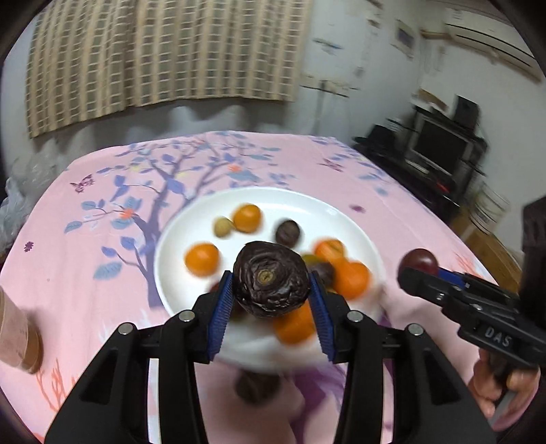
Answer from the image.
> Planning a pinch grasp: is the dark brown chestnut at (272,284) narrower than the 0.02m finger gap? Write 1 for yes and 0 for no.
0
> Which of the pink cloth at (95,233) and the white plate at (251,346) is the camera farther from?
pink cloth
